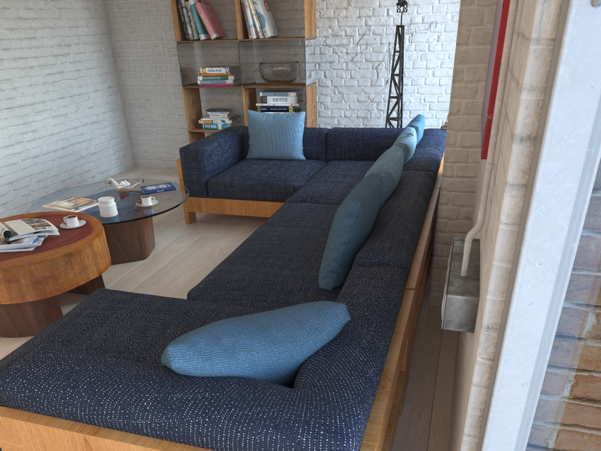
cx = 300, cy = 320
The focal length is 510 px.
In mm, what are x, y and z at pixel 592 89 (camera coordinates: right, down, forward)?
(418, -331, 732)

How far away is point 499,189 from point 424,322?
1814 mm

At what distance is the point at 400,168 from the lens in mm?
2884

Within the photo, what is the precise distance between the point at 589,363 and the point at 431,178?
8.61 ft

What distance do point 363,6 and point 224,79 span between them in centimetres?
148

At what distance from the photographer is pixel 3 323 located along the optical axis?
9.07 ft

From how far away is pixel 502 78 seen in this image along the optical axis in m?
1.09

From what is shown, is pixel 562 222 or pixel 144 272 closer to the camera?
pixel 562 222

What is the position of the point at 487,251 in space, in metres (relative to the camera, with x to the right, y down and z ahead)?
(0.42, -0.16, 1.16)

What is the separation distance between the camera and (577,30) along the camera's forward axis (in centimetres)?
70

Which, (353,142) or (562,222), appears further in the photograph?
(353,142)

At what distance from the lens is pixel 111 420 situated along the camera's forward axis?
1.31m

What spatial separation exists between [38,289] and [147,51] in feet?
13.2

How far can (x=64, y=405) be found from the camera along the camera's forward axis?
1.35 m

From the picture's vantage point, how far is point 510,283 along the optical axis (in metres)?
0.95

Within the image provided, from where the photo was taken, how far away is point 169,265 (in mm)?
3603

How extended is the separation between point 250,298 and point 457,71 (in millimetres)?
1423

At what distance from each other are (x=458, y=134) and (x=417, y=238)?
24.9 inches

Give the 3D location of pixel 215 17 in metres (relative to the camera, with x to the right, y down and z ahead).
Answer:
(-0.84, -3.00, 5.06)

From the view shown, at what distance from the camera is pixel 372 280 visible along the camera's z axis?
1.82 metres

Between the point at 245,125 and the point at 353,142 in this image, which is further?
the point at 245,125

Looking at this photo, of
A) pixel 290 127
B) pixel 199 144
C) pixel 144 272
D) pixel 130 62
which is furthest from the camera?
pixel 130 62

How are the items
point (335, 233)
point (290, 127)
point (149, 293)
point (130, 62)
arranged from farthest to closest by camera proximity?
1. point (130, 62)
2. point (290, 127)
3. point (149, 293)
4. point (335, 233)
